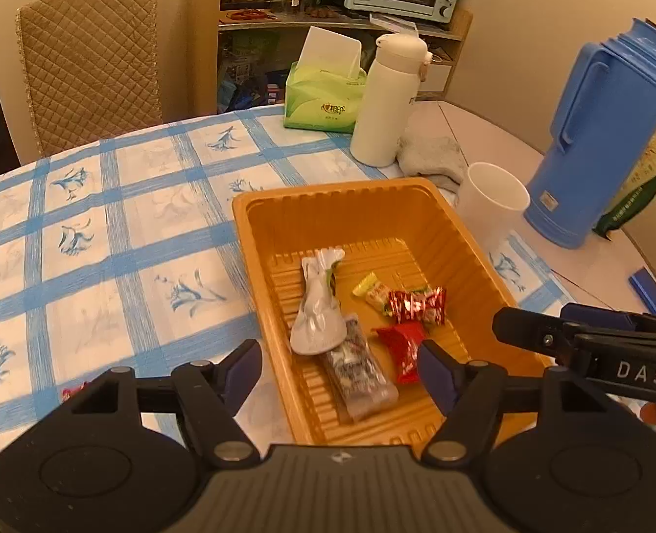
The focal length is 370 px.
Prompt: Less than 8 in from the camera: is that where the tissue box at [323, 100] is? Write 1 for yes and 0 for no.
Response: 0

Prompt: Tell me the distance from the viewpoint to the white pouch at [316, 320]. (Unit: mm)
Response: Depth: 299 mm.

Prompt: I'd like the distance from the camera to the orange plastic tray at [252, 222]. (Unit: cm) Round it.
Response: Roughly 33 cm from the viewpoint.

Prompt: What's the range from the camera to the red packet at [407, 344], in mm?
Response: Depth: 292 mm.

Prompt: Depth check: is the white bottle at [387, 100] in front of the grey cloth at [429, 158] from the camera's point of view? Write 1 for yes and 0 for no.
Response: 1

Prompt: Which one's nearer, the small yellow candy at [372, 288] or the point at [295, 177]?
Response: The small yellow candy at [372, 288] is nearer the lens.

